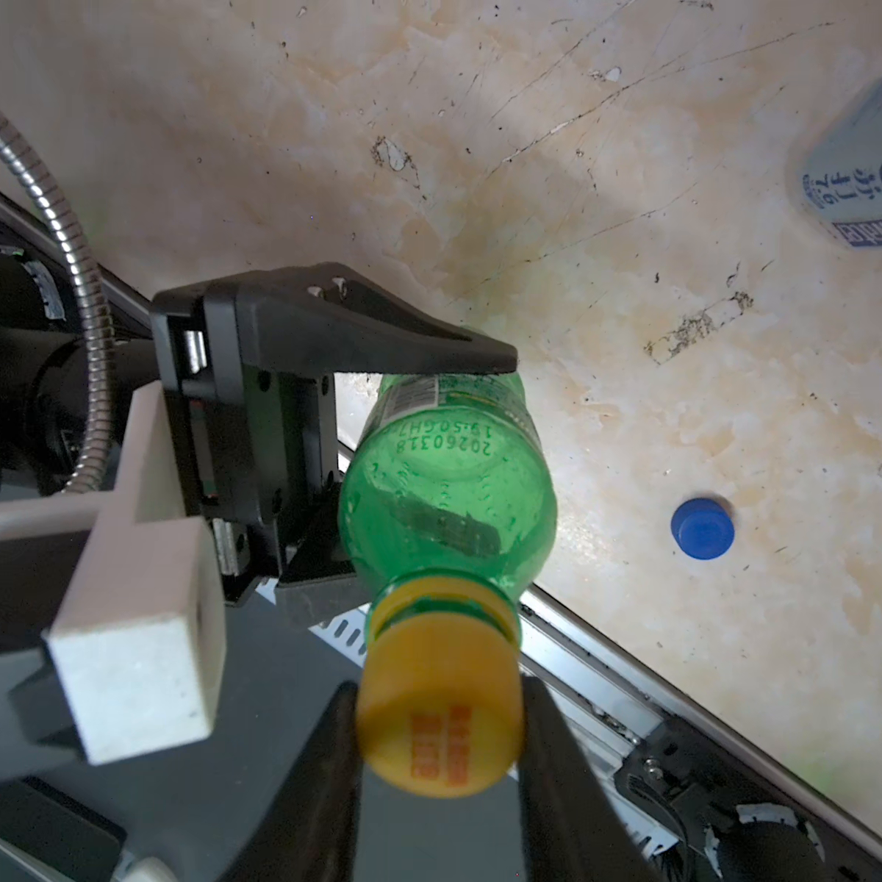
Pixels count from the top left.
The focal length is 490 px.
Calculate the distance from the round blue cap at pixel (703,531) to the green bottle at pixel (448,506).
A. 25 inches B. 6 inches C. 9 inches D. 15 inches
C.
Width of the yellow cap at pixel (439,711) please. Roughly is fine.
1 inch
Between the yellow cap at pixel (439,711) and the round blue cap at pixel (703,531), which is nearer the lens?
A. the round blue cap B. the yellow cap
B.
